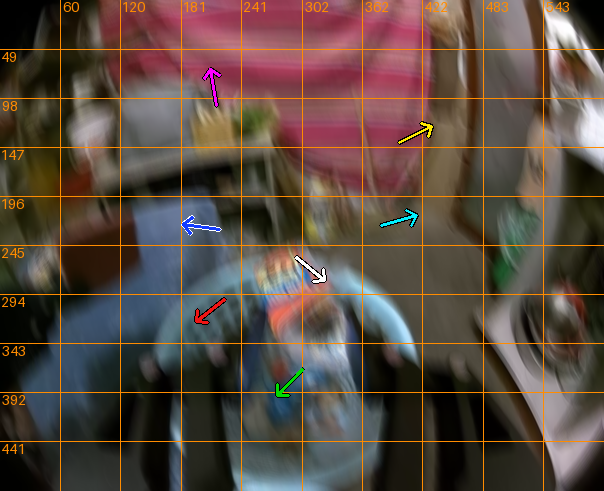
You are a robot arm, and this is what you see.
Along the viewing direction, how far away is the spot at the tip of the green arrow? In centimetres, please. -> about 31.8 cm
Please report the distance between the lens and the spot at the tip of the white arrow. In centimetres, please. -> about 11.6 cm
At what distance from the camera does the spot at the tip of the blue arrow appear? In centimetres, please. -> about 39.9 cm
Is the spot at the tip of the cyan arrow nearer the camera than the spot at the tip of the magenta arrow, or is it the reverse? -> the spot at the tip of the magenta arrow
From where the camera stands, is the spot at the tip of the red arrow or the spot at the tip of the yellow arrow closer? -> the spot at the tip of the red arrow
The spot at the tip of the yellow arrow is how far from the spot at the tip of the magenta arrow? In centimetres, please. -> about 133.6 cm
